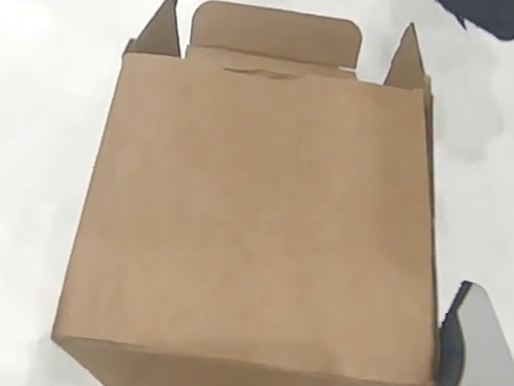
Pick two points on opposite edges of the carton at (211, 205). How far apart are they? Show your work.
True size ≈ 8.1 cm
Edge pixels: (88, 189), (434, 236)
Apparent size = √((434 − 88)² + (236 − 189)²) = 349 px
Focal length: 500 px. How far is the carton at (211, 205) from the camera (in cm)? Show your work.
Depth = focal length × true size ÷ apparent size = 500 × 8.1 ÷ 349 = 11.6 cm
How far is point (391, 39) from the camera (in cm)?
24.8
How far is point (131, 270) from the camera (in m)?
0.112
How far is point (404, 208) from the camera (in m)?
0.119
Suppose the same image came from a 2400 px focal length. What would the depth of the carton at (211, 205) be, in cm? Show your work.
Depth = focal length × true size ÷ apparent size = 2400 × 8.1 ÷ 349 = 55.7 cm
